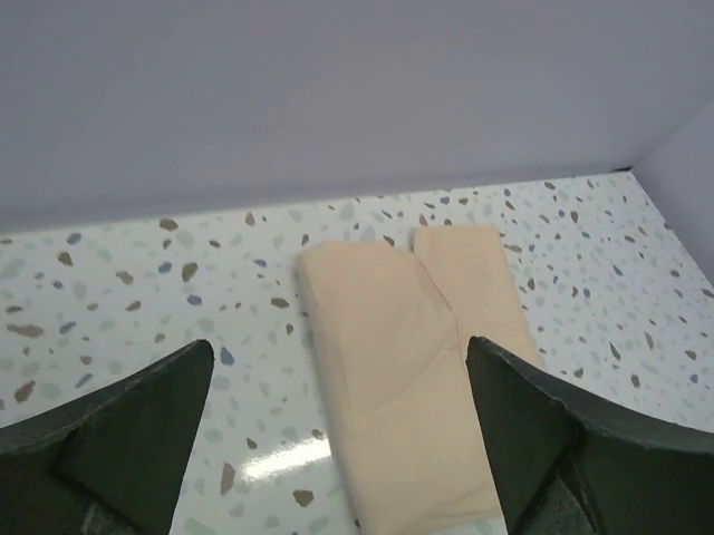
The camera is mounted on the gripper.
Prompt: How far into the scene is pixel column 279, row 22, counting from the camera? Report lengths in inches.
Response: Pixel column 279, row 22 sits about 14.3 inches away.

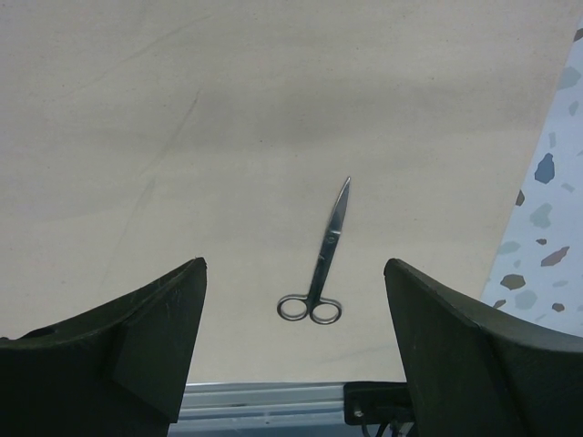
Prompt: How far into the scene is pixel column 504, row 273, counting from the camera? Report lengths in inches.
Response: Pixel column 504, row 273 sits about 10.9 inches away.

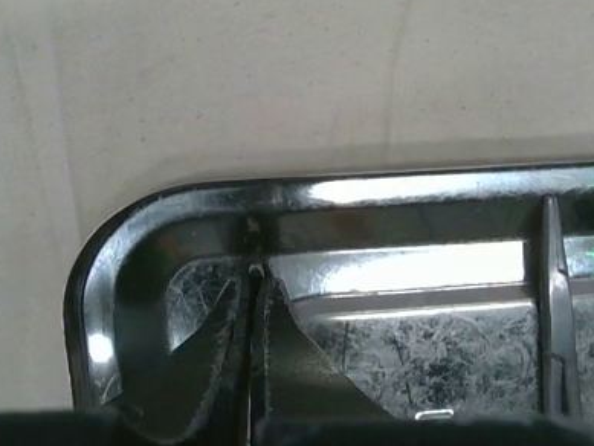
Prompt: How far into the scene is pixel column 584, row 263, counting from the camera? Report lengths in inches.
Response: Pixel column 584, row 263 sits about 6.2 inches away.

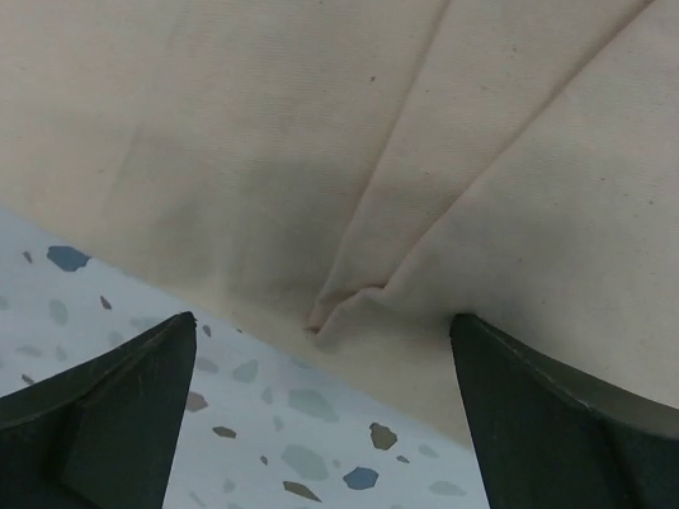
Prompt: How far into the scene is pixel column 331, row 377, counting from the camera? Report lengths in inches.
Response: Pixel column 331, row 377 sits about 7.2 inches away.

